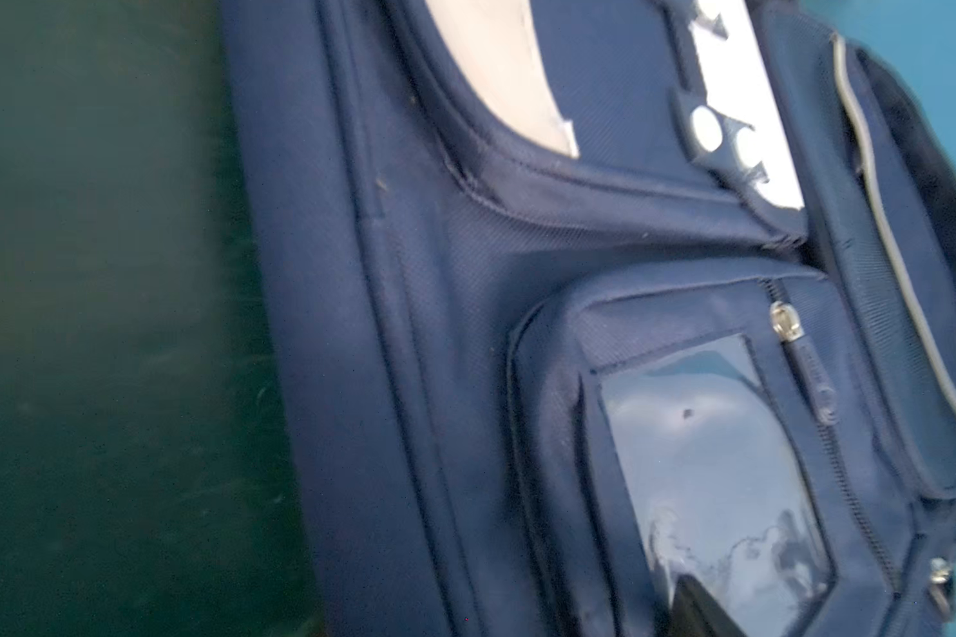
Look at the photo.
Check whether the pocket zipper at (785, 319) lies right of the TCP.
yep

What's the vertical misalignment between the gripper heading and the navy bag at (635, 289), seen in the wrist cam (centimeters)? Answer in a sentence.
On the wrist cam picture, the navy bag is away from where the fingers aim, vertically, by 4.8 cm up.

The navy bag — depth (centimeters)? Answer in a sentence.
Judging by eye, the navy bag is 10.1 cm from the camera.

Looking at the image, is the navy bag situated on the gripper's left or right? Answer in a sentence.
To center on the navy bag, the arm must translate right.

Up or down, and how much, to bring the fingers in line with the pocket zipper at (785, 319) in the wrist camera picture (centimeters)? Answer in a sentence.
Measured in the wrist cam image, the pocket zipper at (785, 319)'s vertical distance from the end effector's aim line is 2.3 cm up.

